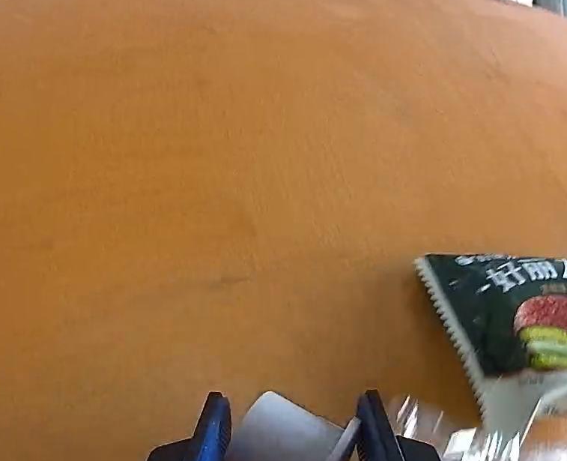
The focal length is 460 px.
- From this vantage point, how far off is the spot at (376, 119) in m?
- ~0.228 m
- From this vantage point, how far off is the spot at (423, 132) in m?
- ~0.229 m
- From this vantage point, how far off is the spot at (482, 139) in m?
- ~0.236 m
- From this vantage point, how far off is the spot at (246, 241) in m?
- ~0.177 m
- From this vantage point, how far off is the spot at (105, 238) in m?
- ~0.169 m
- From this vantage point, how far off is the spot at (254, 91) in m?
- ~0.226 m
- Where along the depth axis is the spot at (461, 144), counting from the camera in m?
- ~0.230 m
